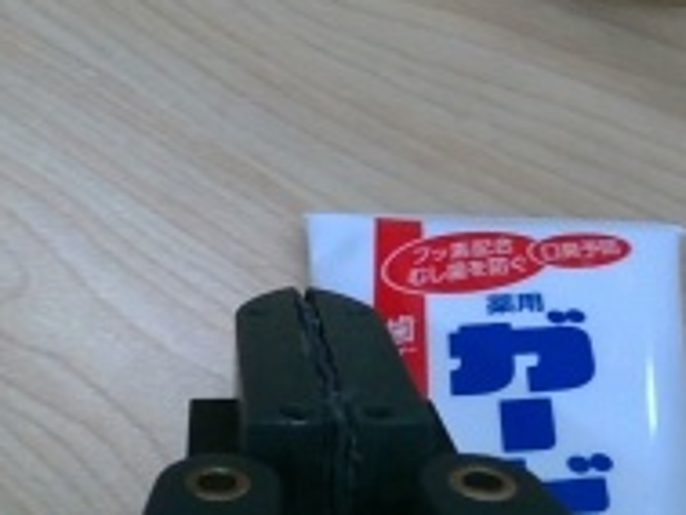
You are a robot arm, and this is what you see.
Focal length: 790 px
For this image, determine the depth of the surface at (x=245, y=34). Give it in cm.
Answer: Around 16.6 cm.
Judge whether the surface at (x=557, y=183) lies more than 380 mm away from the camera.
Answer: No
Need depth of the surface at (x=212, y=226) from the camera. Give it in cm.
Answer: Roughly 14.4 cm.
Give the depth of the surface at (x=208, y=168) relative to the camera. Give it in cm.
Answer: Roughly 15.0 cm from the viewpoint.
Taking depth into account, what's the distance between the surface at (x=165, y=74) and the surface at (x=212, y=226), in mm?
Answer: I get 38 mm.
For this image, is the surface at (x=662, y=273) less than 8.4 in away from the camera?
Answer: Yes
